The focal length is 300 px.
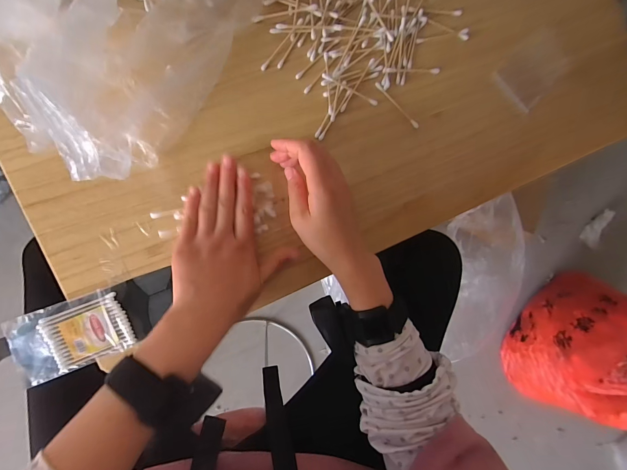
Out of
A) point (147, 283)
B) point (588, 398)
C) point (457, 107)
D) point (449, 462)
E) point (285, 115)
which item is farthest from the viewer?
point (588, 398)

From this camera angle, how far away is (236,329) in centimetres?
82.0

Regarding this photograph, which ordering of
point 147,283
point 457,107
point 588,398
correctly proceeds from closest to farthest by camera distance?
point 147,283
point 457,107
point 588,398

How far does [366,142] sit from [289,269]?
0.565 feet

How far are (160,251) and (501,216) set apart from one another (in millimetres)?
768

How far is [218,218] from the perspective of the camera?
30.3 centimetres

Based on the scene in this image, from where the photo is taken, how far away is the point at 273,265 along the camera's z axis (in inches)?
12.37

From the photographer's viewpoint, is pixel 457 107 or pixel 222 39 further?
pixel 457 107

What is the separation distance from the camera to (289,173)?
1.016 ft

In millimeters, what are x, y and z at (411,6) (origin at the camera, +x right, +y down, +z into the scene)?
(119, -276, 362)

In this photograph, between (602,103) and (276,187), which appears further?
(602,103)

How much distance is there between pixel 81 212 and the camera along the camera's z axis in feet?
0.989

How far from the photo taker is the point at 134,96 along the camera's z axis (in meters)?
0.288

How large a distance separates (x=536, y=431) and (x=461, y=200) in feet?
3.604

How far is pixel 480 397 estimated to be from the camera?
980 millimetres

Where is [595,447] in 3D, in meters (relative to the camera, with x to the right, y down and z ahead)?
(0.982, 0.740, 1.042)

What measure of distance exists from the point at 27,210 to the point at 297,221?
10.38 inches

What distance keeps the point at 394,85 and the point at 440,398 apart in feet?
1.123

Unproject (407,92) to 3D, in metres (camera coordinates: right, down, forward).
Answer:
(0.113, -0.172, 0.360)

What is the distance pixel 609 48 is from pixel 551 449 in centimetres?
121.2

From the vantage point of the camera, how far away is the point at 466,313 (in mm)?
738

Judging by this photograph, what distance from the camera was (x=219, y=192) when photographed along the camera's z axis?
1.010 feet

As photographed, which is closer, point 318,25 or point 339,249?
point 339,249
